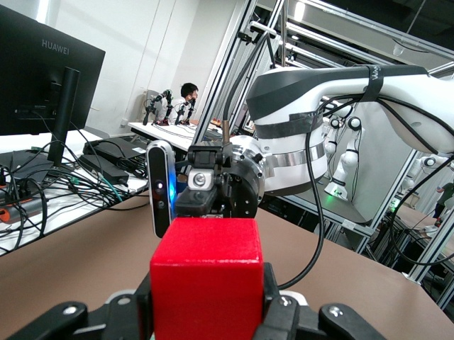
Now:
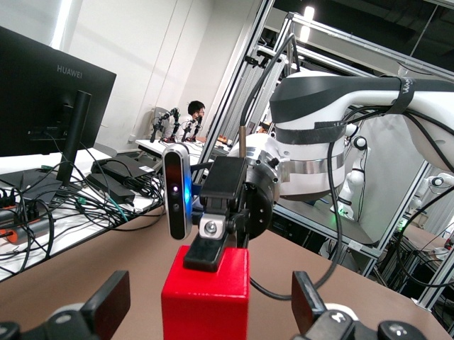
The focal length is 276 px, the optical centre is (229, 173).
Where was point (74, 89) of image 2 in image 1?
[61, 66]
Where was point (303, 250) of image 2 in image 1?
[298, 229]
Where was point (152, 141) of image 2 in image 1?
[145, 123]
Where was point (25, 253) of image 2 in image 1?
[18, 232]
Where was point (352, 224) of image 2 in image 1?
[346, 204]
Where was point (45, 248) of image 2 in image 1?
[38, 226]
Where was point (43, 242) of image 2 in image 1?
[37, 221]
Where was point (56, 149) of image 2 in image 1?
[45, 129]
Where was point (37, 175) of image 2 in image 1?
[27, 155]
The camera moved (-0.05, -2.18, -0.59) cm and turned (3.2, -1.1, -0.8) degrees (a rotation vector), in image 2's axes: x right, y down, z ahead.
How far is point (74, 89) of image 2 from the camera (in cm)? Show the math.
Same point in image 1: (61, 66)
Lens distortion: small
Without the rotation = (61, 66) rotated by (-3.2, 1.1, 0.8) degrees = (73, 82)
Shift in y = 82 − 89 = -7 px, too small to triangulate
Estimated depth ≈ 89.8 cm
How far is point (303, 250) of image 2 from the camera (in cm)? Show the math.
Same point in image 1: (298, 229)
Lens distortion: small
Without the rotation = (298, 229) rotated by (-3.2, 1.1, 0.8) degrees = (304, 247)
Shift in y = 247 − 250 = -3 px, too small to triangulate
Estimated depth ≈ 130.7 cm
